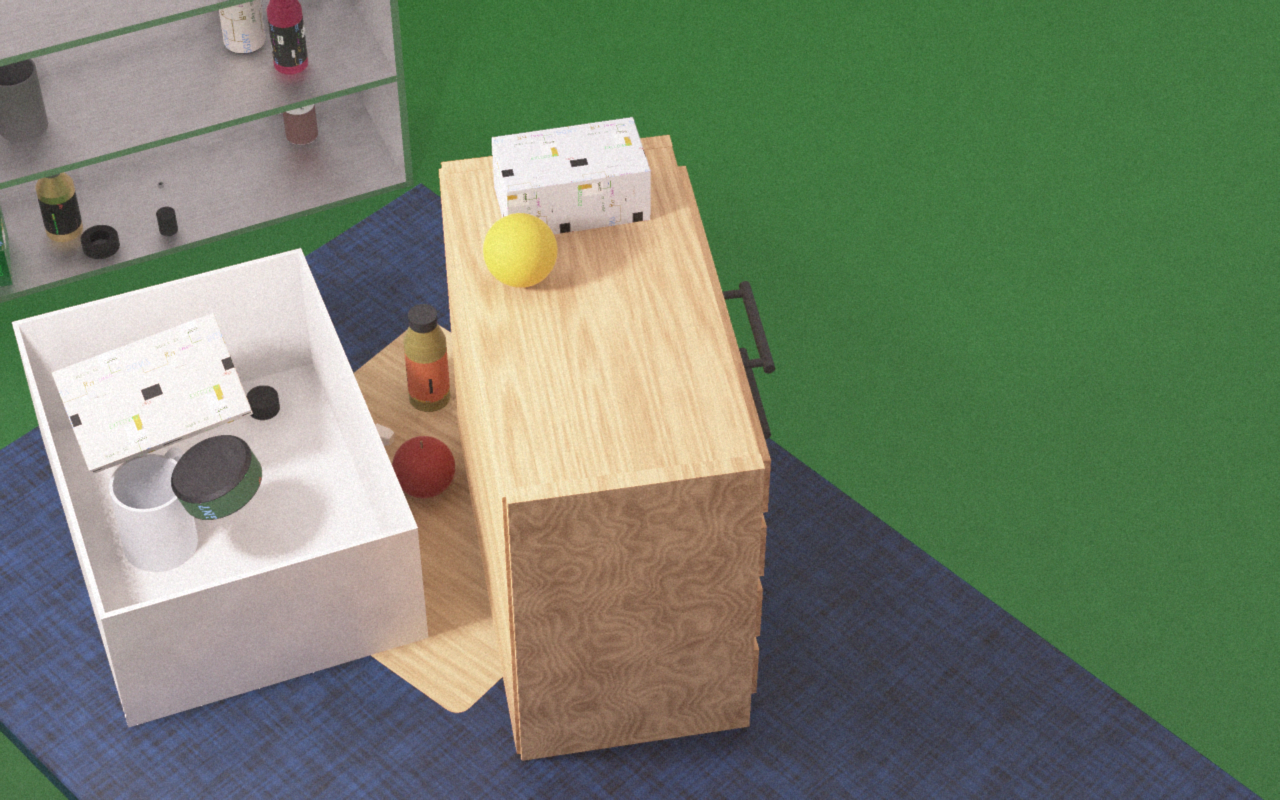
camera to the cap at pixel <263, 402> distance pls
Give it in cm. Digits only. 265
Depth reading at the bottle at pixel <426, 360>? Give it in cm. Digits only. 261
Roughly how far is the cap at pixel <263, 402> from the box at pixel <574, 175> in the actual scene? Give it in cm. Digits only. 55
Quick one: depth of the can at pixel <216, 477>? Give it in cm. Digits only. 242
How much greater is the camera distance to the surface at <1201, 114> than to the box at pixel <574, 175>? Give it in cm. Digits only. 194
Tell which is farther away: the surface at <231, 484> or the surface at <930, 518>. surface at <930, 518>
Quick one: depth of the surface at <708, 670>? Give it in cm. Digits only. 232
